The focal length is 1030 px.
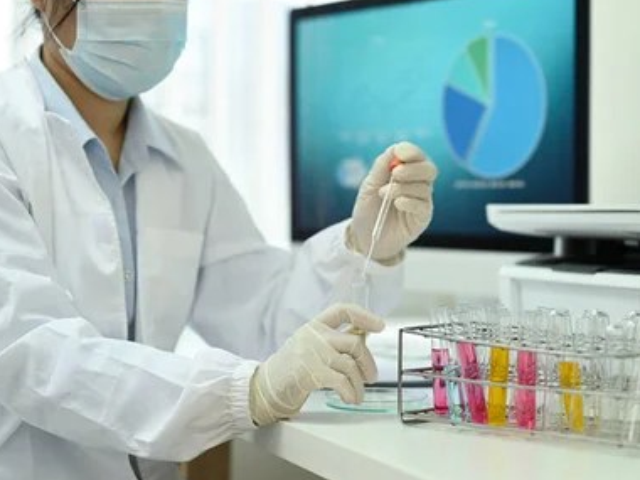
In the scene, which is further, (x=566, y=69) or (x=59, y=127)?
(x=566, y=69)

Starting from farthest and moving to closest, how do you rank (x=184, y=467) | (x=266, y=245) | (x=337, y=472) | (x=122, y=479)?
(x=184, y=467), (x=266, y=245), (x=122, y=479), (x=337, y=472)

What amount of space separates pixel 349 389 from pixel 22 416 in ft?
1.12

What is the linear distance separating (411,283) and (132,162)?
1.89ft

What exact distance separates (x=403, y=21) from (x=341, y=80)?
161 millimetres

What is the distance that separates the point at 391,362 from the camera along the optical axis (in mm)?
1397

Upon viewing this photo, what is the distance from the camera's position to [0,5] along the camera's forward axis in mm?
1840

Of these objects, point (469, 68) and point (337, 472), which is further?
point (469, 68)

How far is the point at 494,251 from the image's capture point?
160 cm

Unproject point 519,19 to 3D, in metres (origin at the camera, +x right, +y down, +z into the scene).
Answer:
(0.30, -0.33, 1.55)

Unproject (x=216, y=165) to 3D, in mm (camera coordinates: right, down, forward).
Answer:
(-147, -105, 1459)

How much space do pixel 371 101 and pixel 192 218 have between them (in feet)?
1.65

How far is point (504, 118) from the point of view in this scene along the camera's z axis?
1.59 m

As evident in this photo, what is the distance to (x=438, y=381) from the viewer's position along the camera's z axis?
998mm

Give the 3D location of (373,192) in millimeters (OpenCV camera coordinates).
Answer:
(63, -56, 1225)

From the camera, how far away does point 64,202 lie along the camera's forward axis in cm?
118

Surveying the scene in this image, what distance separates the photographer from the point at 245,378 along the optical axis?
988mm

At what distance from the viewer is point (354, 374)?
3.30ft

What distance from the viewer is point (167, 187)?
135 centimetres

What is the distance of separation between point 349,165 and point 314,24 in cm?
27

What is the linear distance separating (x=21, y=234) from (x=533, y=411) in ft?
1.82

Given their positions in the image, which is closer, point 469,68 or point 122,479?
point 122,479

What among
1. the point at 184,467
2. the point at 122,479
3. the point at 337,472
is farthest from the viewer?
the point at 184,467
